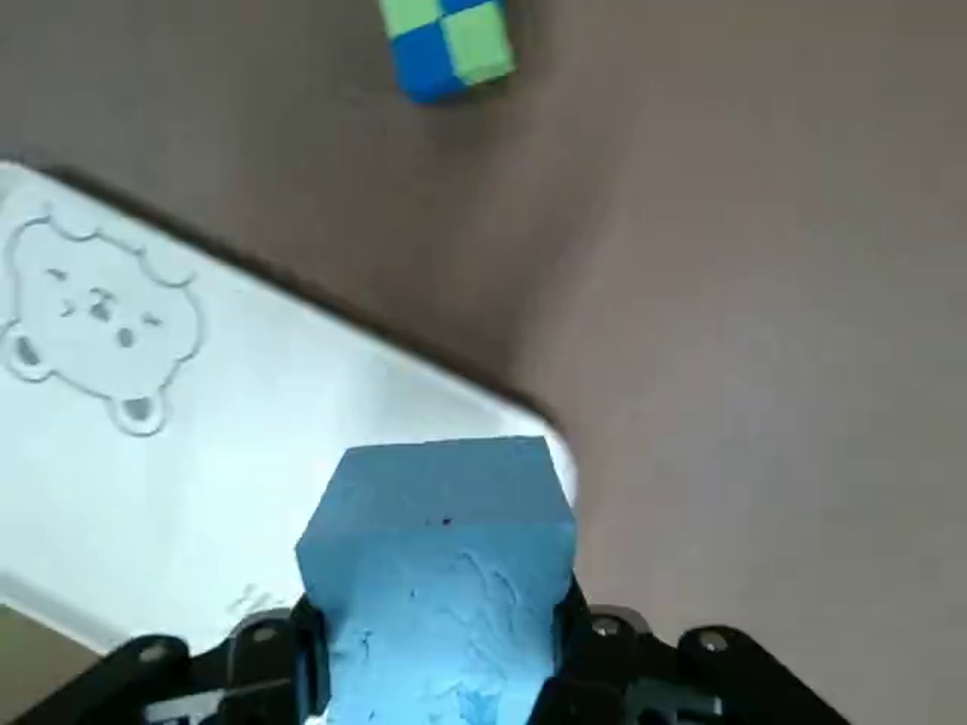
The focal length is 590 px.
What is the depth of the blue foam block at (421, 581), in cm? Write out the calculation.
True size: about 5.4 cm
Endpoints: (304, 581), (568, 581)
Size in the image = 568 - 304 = 264 px
Distance = focal length * true size / size in the image = 590 * 5.4 / 264 = 12.1 cm
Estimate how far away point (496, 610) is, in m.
0.118
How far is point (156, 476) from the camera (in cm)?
28.4
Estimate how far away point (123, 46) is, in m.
0.242
